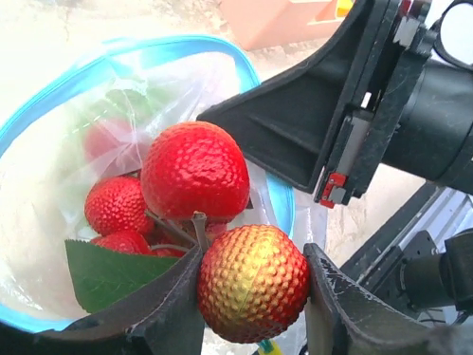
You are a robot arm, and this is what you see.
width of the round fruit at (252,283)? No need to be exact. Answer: 30 millimetres
